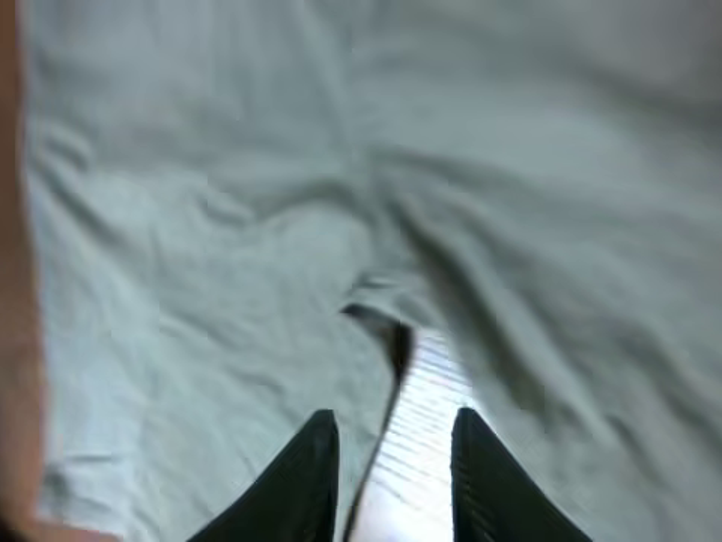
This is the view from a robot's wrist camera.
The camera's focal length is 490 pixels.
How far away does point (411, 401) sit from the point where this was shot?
26.1 cm.
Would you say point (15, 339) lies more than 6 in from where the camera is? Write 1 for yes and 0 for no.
1
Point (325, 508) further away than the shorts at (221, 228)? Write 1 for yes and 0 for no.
0
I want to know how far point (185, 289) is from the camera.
31.7 cm.
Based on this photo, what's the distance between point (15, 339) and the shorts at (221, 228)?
22.5 cm.
